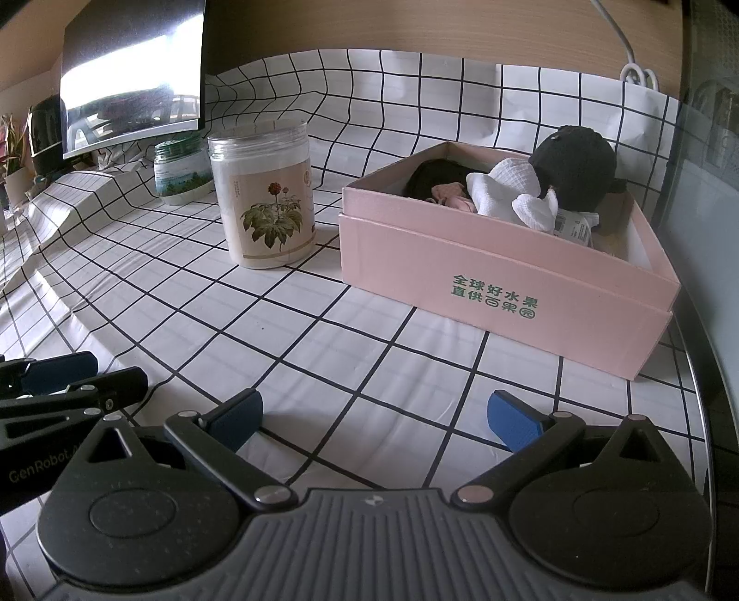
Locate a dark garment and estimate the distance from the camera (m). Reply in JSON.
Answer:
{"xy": [430, 178], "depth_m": 0.261}

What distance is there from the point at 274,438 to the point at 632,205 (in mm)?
289

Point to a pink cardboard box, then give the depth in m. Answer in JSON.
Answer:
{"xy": [508, 282], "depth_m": 0.167}

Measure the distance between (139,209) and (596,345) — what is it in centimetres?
50.8

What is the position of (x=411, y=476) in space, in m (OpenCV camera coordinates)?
(0.015, 0.063, 0.126)

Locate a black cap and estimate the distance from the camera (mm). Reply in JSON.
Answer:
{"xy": [578, 167], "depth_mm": 206}

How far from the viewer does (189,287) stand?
0.757 feet

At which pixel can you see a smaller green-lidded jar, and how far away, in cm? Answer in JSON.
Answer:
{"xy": [183, 171], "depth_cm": 35.3}

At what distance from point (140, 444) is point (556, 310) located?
0.178 meters

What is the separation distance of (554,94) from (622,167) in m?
0.110

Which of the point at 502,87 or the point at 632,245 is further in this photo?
the point at 502,87

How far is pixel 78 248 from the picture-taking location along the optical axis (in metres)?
0.299

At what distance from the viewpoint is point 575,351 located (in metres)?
0.165

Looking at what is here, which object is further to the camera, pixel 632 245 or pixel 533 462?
pixel 632 245

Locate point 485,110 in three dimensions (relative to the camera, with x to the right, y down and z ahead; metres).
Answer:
(0.128, -0.233, 0.337)

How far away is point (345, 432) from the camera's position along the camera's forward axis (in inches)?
5.61

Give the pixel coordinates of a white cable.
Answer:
(638, 74)

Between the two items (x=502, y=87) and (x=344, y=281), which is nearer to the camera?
(x=344, y=281)

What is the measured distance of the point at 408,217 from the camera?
0.590ft

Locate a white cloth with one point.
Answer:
(513, 194)

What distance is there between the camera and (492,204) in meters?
0.183

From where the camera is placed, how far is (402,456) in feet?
0.437

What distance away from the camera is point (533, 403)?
0.150m
